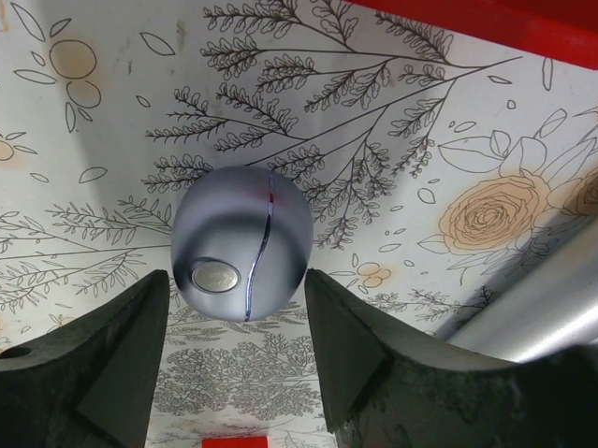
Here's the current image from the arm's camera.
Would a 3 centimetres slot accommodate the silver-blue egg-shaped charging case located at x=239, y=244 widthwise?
No.
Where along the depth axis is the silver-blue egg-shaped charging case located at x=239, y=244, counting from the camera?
The silver-blue egg-shaped charging case located at x=239, y=244 sits about 5.1 inches away.
